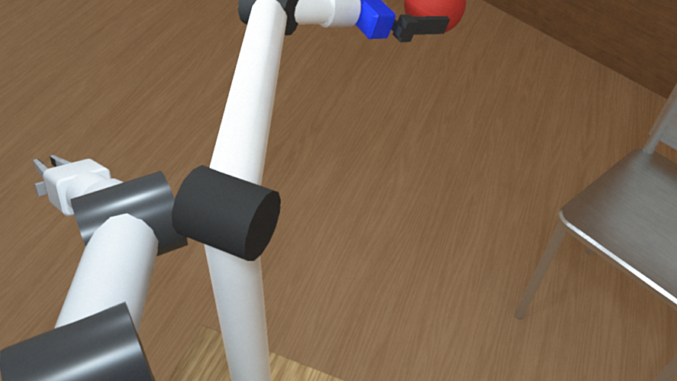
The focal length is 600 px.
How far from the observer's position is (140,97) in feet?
7.984

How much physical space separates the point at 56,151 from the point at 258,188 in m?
2.052

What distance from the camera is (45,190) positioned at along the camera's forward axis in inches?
32.08

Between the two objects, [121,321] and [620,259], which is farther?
[620,259]

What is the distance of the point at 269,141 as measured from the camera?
228.5 centimetres

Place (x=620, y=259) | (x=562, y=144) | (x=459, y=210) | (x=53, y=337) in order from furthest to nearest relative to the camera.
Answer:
(x=562, y=144) → (x=459, y=210) → (x=620, y=259) → (x=53, y=337)

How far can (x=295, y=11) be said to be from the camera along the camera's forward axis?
0.690m

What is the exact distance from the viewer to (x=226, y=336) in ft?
1.689

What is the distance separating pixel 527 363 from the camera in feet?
5.578

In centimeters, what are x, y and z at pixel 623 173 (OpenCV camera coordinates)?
(75.0, -4.4, 158.0)

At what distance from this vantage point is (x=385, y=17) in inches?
28.54

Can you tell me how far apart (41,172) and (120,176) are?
1307 millimetres

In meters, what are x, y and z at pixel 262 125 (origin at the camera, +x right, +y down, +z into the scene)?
(-0.062, -0.052, 0.484)

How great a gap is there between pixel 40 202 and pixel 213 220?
6.175ft

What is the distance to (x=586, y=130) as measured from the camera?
2406 millimetres

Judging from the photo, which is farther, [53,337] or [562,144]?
[562,144]

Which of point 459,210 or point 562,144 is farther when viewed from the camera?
point 562,144

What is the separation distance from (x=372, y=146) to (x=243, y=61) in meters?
1.750

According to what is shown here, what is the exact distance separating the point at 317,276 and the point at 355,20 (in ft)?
4.044

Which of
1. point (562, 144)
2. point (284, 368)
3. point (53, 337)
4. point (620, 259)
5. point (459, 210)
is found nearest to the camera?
point (53, 337)

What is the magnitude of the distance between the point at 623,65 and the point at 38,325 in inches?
98.33

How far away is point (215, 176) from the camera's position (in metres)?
0.409

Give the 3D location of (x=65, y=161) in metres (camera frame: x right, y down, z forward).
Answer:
(-0.409, -0.043, 0.896)
